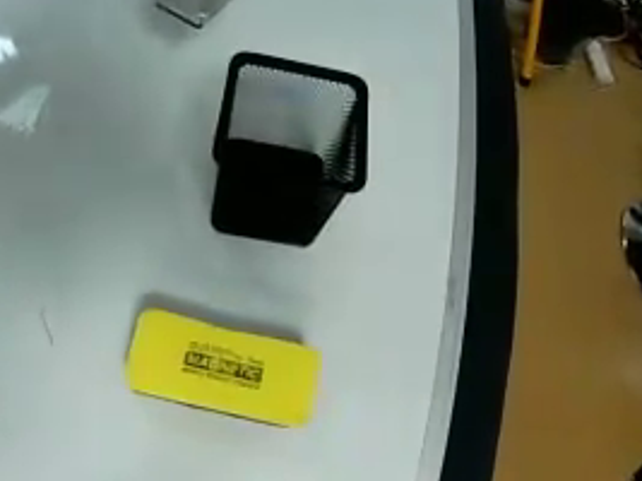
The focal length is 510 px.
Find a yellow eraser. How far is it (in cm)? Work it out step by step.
Location: (183, 359)
Opposite edges: (130, 346), (314, 391)
Apparent size = √((314 − 130)² + (391 − 346)²) = 189 px
Real size ≈ 11.0 cm
Distance = focal length × real size / apparent size = 510 × 11.0 / 189 = 29.7 cm
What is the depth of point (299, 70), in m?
0.266
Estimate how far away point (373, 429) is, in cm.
31.7
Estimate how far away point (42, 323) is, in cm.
30.5
